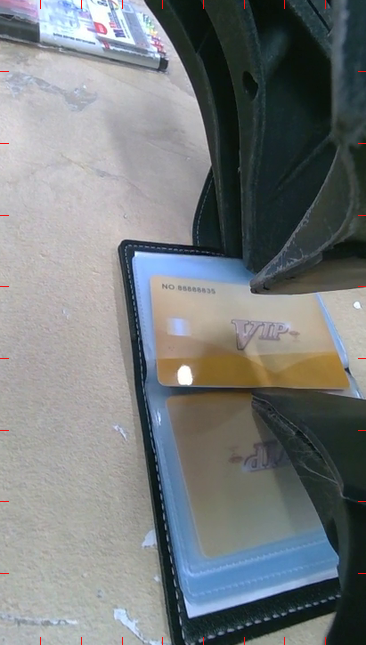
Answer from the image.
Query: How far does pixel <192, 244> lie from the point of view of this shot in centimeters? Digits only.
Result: 20.6
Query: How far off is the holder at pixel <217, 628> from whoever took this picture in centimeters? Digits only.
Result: 10.9
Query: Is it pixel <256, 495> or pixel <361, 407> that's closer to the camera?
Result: pixel <361, 407>
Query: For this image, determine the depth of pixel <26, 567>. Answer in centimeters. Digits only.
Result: 10.9
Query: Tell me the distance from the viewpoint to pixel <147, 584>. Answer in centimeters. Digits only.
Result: 11.4
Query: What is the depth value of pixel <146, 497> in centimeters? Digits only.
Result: 12.8
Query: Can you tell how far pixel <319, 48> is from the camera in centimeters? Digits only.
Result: 12.8
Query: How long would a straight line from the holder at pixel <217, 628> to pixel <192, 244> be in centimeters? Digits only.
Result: 16.3
